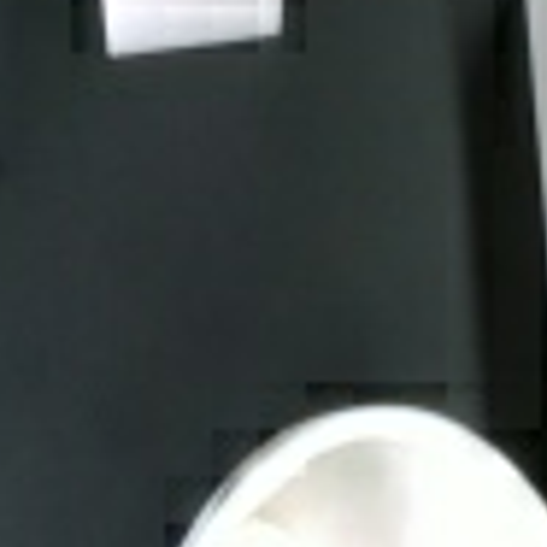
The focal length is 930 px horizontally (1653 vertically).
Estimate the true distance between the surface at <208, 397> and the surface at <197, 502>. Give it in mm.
13 mm
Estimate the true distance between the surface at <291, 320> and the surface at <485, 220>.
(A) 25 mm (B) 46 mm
B
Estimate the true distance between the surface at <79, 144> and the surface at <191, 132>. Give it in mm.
23 mm
